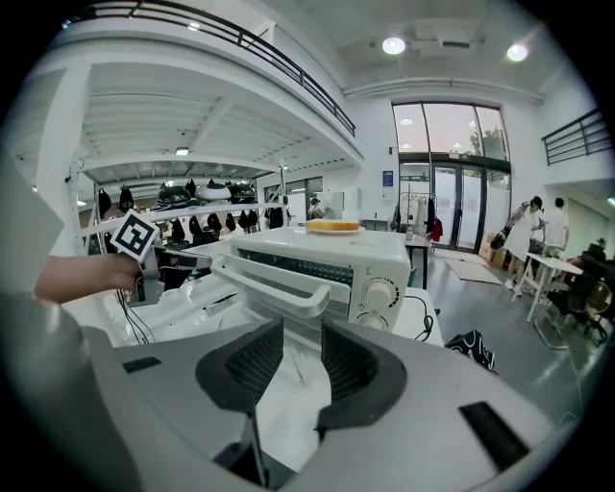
the depth at the spot at pixel x=316, y=238? Use m. Number only. Answer: 0.33
Need depth of the spot at pixel x=217, y=140 from the camera. Use m. Number only. Answer: 2.13
Please determine how far apart the spot at pixel x=429, y=227 and the spot at pixel x=204, y=253 are. Use m. Number only. Answer: 4.67
